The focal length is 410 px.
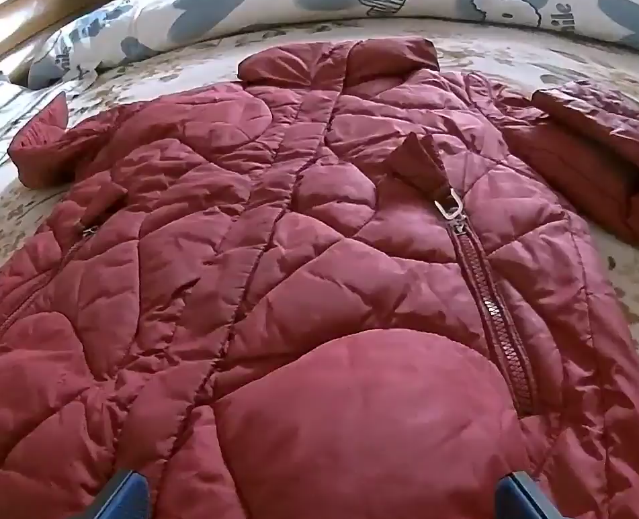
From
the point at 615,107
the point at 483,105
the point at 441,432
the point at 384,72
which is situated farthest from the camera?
the point at 384,72

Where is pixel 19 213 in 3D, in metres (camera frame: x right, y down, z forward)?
(-0.406, -0.088, 0.459)

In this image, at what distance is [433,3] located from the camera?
2.395ft

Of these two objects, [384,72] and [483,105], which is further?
[384,72]

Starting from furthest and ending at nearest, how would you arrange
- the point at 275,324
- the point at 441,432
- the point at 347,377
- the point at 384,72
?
1. the point at 384,72
2. the point at 275,324
3. the point at 347,377
4. the point at 441,432

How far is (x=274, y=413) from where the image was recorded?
0.16 metres

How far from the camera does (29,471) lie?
15.7 centimetres

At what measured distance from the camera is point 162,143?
38.7 centimetres

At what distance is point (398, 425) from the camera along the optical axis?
151 millimetres

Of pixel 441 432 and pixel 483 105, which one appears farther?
pixel 483 105

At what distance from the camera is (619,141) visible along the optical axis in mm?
264

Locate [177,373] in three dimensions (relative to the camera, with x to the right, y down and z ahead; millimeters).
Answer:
(-74, 57, 199)

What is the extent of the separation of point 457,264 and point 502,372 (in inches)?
3.09

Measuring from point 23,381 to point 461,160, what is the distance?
34.8cm

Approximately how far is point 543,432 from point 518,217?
0.15 m

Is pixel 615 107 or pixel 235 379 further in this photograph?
pixel 615 107

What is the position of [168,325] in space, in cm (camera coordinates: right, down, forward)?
(-9.0, 3.6, 23.1)

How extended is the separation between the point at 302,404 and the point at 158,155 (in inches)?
11.97

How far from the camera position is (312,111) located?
16.67 inches

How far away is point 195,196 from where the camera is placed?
32.7 centimetres

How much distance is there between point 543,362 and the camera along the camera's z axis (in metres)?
0.18

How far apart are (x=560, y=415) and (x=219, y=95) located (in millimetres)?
458

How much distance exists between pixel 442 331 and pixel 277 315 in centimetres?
8.8
